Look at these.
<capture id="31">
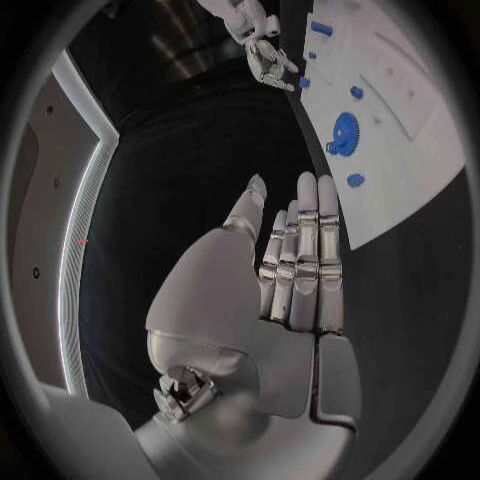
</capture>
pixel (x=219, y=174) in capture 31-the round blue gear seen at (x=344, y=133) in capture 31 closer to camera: The round blue gear seen at (x=344, y=133) in capture 31
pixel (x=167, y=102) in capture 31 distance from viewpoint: 1127 millimeters
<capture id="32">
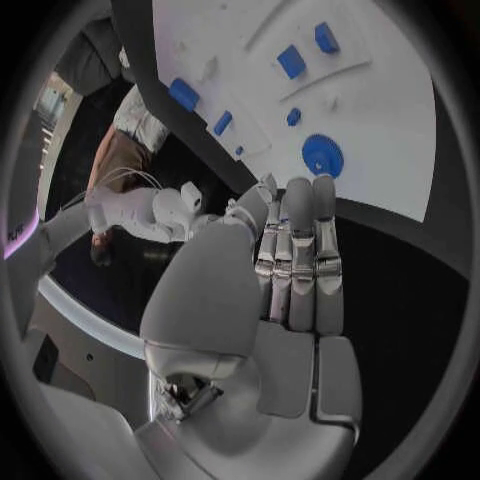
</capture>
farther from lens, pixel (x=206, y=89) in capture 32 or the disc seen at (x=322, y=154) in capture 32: Pixel (x=206, y=89) in capture 32
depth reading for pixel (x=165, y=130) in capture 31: 1025 millimeters
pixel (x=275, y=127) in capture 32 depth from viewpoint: 195 millimeters
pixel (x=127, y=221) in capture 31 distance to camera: 761 millimeters
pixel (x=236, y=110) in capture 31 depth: 1062 millimeters
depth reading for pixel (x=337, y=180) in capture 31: 223 millimeters
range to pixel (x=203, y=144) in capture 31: 932 millimeters
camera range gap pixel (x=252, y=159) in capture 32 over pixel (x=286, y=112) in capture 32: 179 millimeters
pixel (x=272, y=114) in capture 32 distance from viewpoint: 174 millimeters
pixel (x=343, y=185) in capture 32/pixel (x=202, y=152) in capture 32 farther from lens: Pixel (x=202, y=152) in capture 32
